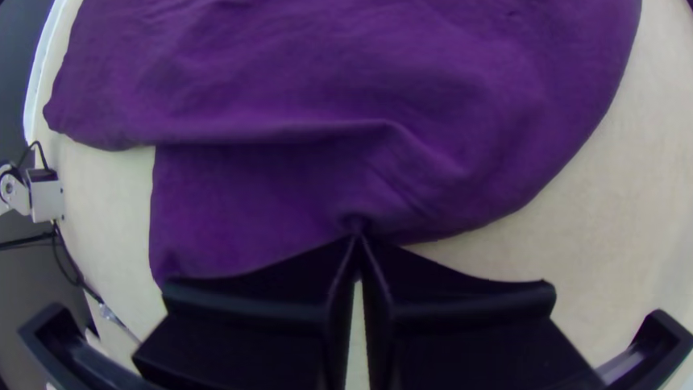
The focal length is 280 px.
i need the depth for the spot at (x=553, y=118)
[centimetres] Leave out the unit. 8.9
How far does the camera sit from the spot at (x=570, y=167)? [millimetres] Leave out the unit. 97
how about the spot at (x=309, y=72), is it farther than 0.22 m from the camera no
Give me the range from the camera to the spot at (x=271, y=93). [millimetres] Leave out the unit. 116
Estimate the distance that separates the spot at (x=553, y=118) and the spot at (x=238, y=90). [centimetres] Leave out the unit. 14.4
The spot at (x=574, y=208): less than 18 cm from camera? yes
